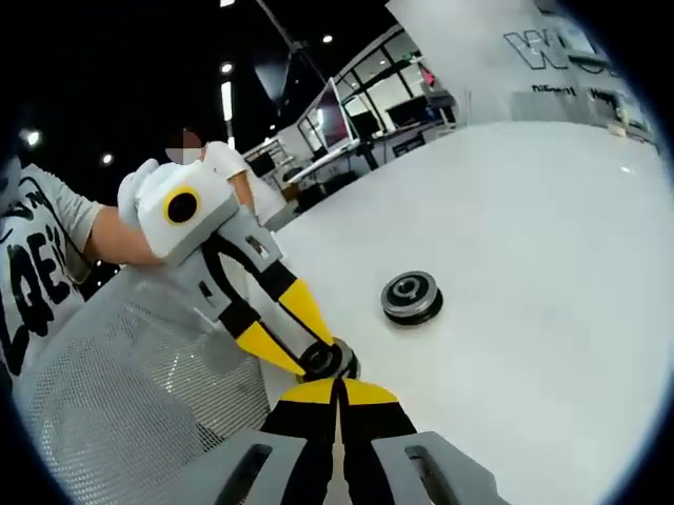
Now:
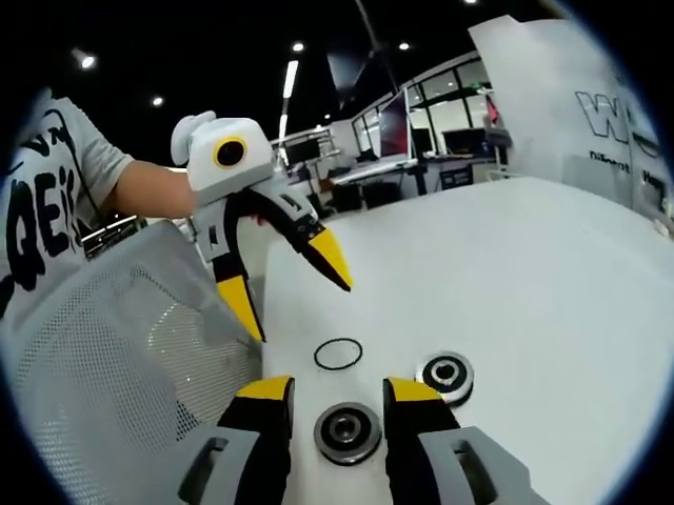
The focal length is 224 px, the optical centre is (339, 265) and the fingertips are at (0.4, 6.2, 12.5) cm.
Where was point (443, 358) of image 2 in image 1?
[405, 277]
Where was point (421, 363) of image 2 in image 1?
[383, 287]
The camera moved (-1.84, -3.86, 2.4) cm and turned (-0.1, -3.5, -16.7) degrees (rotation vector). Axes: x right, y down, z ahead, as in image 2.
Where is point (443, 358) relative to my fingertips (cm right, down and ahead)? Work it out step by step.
Match in image 1: (405, 277)
Lens distortion: too large to triangulate
Estimated depth ≈ 13.1 cm
Right of the camera ≈ 7.1 cm
Down from the camera ≈ 6.3 cm
Offset = (right, down, depth) − fingertips = (7.1, 6.3, 13.1) − (0.4, 6.2, 12.5) = (6.7, 0.1, 0.6) cm
Between the fingers? no
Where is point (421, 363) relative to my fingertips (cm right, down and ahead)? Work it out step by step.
Match in image 1: (383, 287)
Lens distortion: too large to triangulate
Estimated depth ≈ 13.7 cm
Right of the camera ≈ 5.7 cm
Down from the camera ≈ 6.8 cm
Offset = (right, down, depth) − fingertips = (5.7, 6.8, 13.7) − (0.4, 6.2, 12.5) = (5.3, 0.6, 1.2) cm
Between the fingers? no
